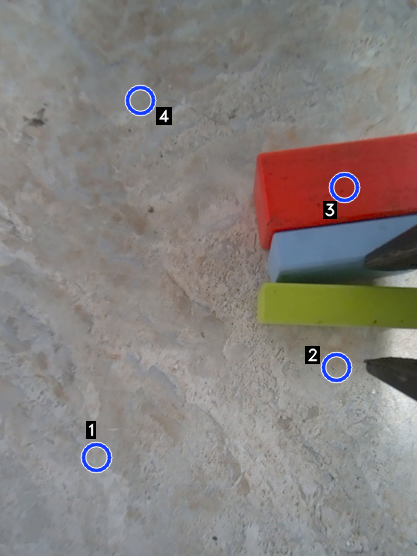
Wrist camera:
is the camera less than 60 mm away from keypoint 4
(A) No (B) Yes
(A)
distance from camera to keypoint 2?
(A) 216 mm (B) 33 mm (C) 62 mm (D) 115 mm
(D)
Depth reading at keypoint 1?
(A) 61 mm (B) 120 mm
(B)
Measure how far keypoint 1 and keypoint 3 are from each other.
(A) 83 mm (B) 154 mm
(B)
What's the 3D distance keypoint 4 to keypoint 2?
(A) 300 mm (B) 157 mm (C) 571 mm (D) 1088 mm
(B)
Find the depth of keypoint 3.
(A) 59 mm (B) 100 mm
(B)
